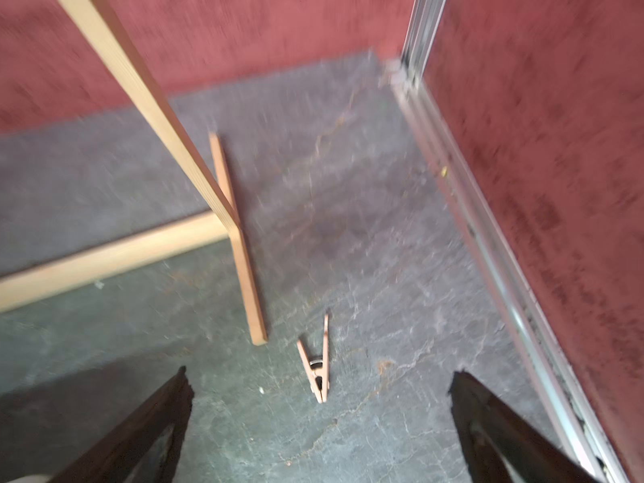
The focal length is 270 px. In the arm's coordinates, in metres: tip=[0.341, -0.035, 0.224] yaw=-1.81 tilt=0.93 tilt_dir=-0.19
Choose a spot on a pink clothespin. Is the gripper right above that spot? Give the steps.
Pink clothespin: pixel (319, 367)
Where the gripper would land: (332, 384)
Error right in the picture ≈ -0.013 m
Error up in the picture ≈ 0.015 m
Picture right, in the arm's axes = (cos(yaw), sin(yaw)) = (cos(-1.81), sin(-1.81)) = (-0.237, -0.972)
Picture up, in the arm's axes = (-sin(yaw), cos(yaw)) = (0.972, -0.237)
Move = error right * picture right + error up * picture up = -0.013 * (-0.237, -0.972) + 0.015 * (0.972, -0.237) = (0.018, 0.009) m
New position = tip + move = (0.341, -0.035) + (0.018, 0.009) = (0.359, -0.026) m
Distance to move = sqrt(0.018^2 + 0.009^2) = 0.02012 m
Lined up (within 0.02 m)? 0.02012 >= 0.02, so no
